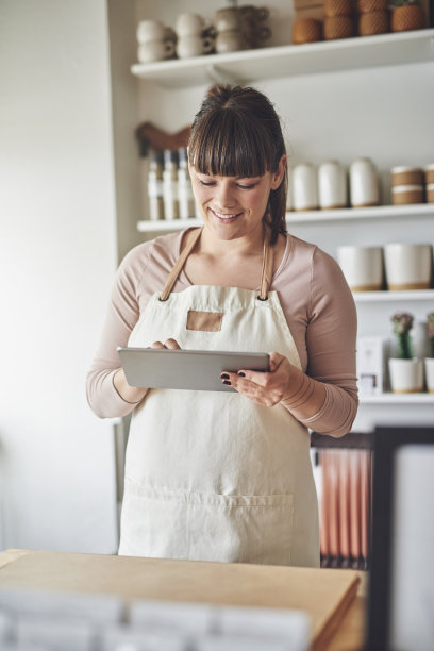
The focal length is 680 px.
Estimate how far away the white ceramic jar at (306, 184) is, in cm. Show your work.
Opposite edges: (305, 163), (305, 211)
Actual size ≈ 18.7 cm
Size in pixels = 211 - 163 = 48 px
Distance from the camera = focal length × actual size / size in pixels = 680 × 18.7 / 48 = 264.9 cm
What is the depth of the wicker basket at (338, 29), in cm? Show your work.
Opposite edges: (323, 28), (354, 28)
Actual size ≈ 11.3 cm
Size in pixels = 354 - 323 = 31 px
Distance from the camera = focal length × actual size / size in pixels = 680 × 11.3 / 31 = 247.9 cm
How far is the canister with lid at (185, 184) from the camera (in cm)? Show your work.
Opposite edges: (182, 148), (187, 219)
Actual size ≈ 29.0 cm
Size in pixels = √((187 - 182)² + (219 - 148)²) = 71 px
Distance from the camera = focal length × actual size / size in pixels = 680 × 29.0 / 71 = 277.7 cm
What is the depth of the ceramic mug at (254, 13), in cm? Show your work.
Opposite edges: (239, 12), (269, 14)
Actual size ≈ 11.7 cm
Size in pixels = √((269 - 239)² + (14 - 12)²) = 30 px
Distance from the camera = focal length × actual size / size in pixels = 680 × 11.7 / 30 = 265.2 cm
